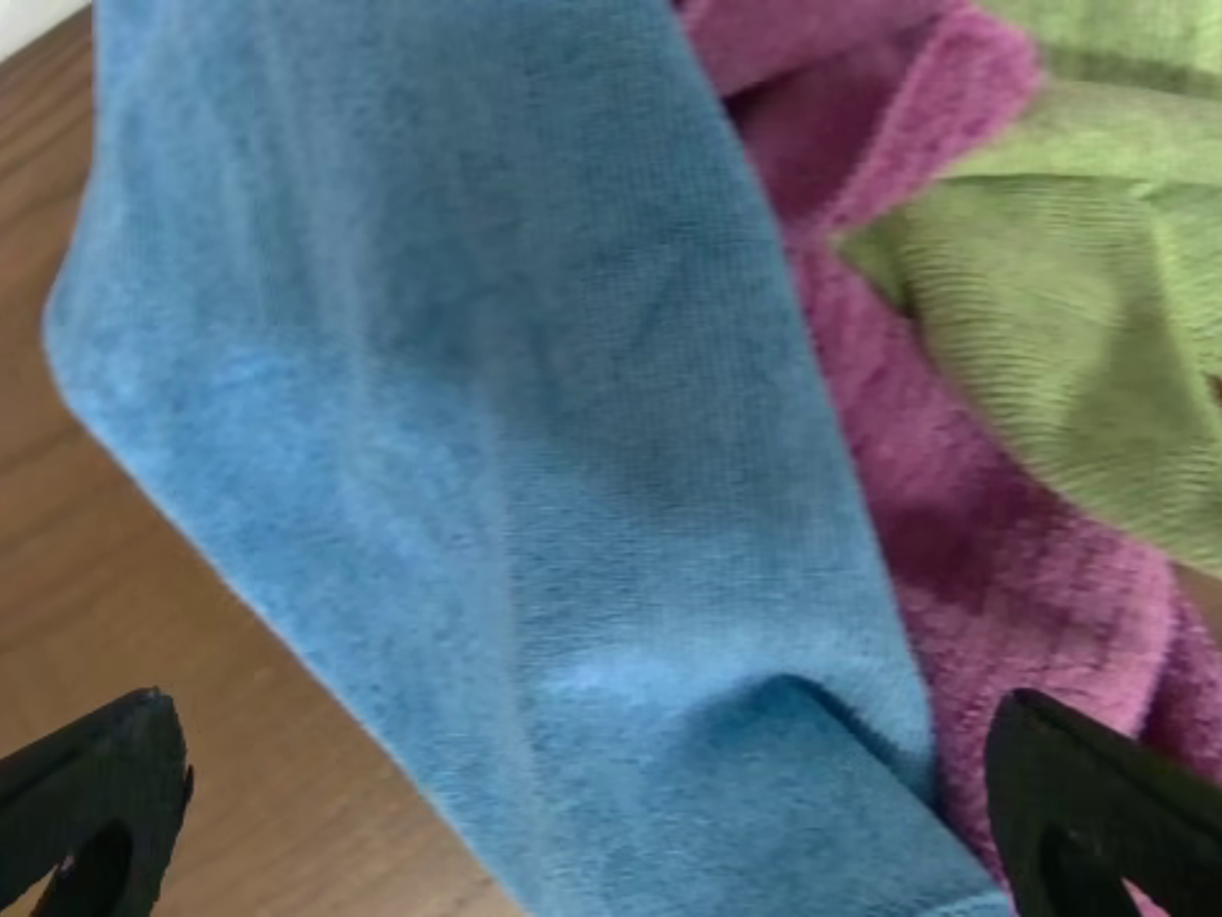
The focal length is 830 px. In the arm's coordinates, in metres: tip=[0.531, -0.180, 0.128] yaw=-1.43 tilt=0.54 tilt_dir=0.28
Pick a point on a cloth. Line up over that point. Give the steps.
Cloth: pixel (431, 352)
Spot straight below the gripper: (598, 680)
Offset right in the picture ≈ -0.034 m
Offset up in the picture ≈ 0.062 m
Picture right, in the arm's axes = (cos(yaw), sin(yaw)) = (cos(-1.43), sin(-1.43)) = (0.140, -0.990)
Picture up, in the arm's axes = (-sin(yaw), cos(yaw)) = (0.990, 0.140)
Move = offset right × picture right + offset up × picture up = -0.034 × (0.140, -0.990) + 0.062 × (0.990, 0.140) = (0.057, 0.042) m
Target = tip + move = (0.531, -0.180) + (0.057, 0.042) = (0.588, -0.138) m
Length of the move = √(0.057² + 0.042²) = 0.071 m
Lined up already (within 0.02 m)? 0.071 ≥ 0.02, so no
